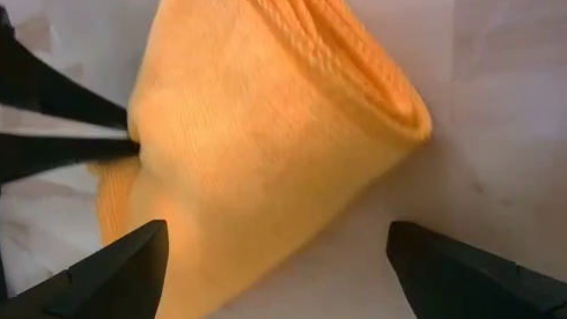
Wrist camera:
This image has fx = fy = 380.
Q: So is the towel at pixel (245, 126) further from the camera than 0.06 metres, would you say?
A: Yes
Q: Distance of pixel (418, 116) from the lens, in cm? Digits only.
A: 9.4
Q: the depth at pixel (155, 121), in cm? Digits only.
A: 14.8
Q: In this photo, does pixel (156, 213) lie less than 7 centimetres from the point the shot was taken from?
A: No
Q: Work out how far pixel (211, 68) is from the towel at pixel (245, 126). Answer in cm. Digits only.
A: 2.6
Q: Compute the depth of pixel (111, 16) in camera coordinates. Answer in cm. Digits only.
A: 18.3
